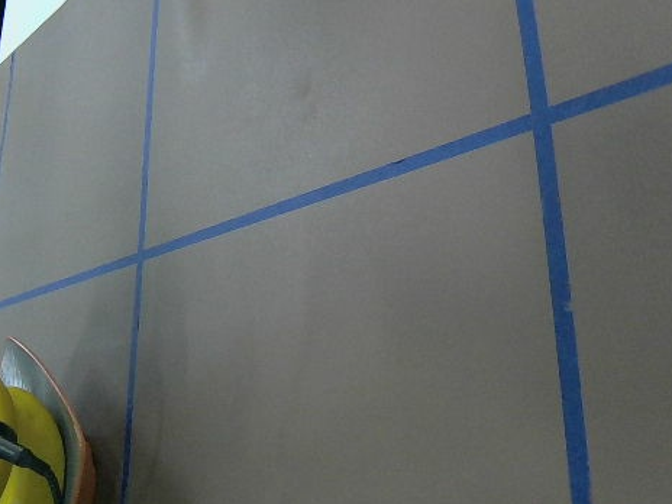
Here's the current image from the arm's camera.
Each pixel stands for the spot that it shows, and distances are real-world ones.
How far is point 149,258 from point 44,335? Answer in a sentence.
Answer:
I get 0.217 m.
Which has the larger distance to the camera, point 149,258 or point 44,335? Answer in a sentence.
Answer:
That would be point 44,335.
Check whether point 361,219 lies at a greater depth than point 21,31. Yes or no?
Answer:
No
